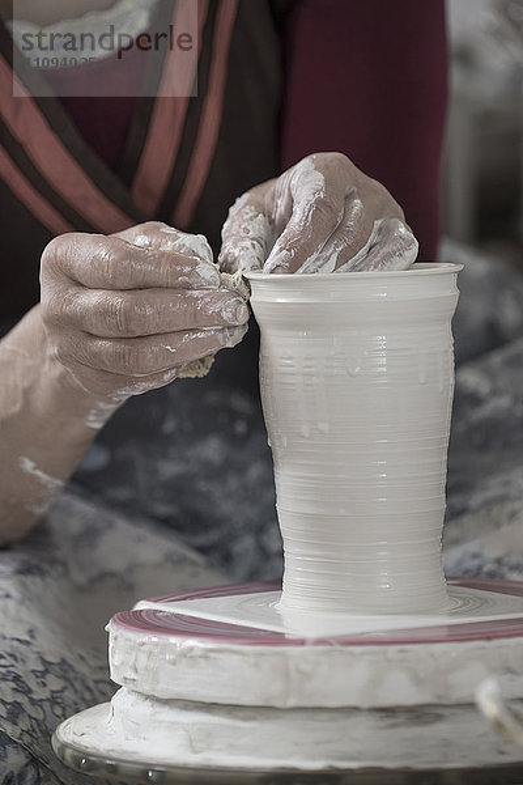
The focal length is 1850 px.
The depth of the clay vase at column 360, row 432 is 36 inches.
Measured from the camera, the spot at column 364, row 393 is 36 inches away.
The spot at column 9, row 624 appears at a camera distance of 43 inches.
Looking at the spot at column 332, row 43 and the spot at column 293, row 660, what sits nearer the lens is the spot at column 293, row 660.
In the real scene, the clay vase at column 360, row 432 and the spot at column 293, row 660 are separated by 5 inches, point to point.
